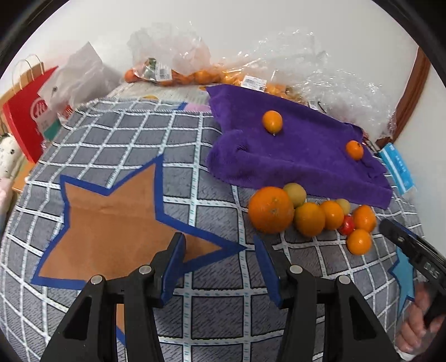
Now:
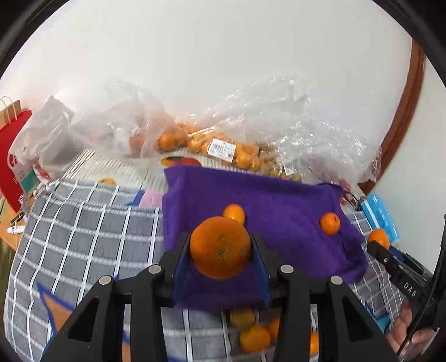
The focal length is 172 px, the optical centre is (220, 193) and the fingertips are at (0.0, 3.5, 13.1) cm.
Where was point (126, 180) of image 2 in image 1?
[168, 97]
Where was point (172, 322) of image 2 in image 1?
[221, 194]
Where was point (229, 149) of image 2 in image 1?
[260, 83]
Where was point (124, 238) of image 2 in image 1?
[170, 129]
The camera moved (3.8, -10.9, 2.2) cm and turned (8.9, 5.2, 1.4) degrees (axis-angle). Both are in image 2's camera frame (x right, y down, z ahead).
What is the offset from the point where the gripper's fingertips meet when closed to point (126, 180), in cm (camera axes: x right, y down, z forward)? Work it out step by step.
Same point in image 1: (168, 97)
Lens distortion: too large to triangulate
Depth by eye ≈ 26.4 cm
Right of the camera ≈ -16.2 cm
Down from the camera ≈ -2.2 cm
Offset = (right, down, depth) − fingertips = (-16.2, -2.2, 26.4) − (0.0, 3.5, 13.1) = (-16.2, -5.7, 13.3) cm
If I closed now, would that point be between the fingertips? no
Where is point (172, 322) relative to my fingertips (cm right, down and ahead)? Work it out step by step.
Same point in image 1: (221, 194)
Lens distortion: too large to triangulate
Depth by eye ≈ 13.9 cm
Right of the camera ≈ -5.0 cm
Down from the camera ≈ 13.6 cm
Offset = (right, down, depth) − fingertips = (-5.0, 13.6, 13.9) − (0.0, 3.5, 13.1) = (-5.0, 10.1, 0.8) cm
If I closed now, would that point be between the fingertips? no
